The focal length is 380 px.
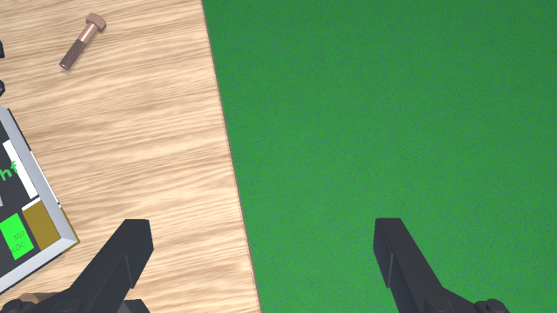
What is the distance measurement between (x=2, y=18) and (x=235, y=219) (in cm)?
36.8

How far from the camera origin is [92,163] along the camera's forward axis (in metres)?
0.386

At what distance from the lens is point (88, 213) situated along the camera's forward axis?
0.370m

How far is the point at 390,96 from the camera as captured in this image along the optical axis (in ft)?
4.080

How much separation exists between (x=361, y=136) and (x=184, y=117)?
87.8cm

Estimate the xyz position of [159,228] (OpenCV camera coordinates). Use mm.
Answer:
(-113, 68, 363)

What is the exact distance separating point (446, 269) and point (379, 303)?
21.3cm

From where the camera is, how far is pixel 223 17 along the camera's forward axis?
136.0cm

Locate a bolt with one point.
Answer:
(83, 39)

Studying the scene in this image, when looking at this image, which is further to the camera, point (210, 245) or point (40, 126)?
point (40, 126)

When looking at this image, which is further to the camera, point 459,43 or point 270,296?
point 459,43

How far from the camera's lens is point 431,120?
1.212 m

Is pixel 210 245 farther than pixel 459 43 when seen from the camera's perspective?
No

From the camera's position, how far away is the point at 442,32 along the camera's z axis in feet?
4.320

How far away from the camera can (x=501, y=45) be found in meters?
1.294

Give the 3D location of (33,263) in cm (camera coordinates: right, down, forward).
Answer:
(-21.9, 9.6, 34.2)

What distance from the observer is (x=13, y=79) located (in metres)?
0.420

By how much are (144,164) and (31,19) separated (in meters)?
0.236
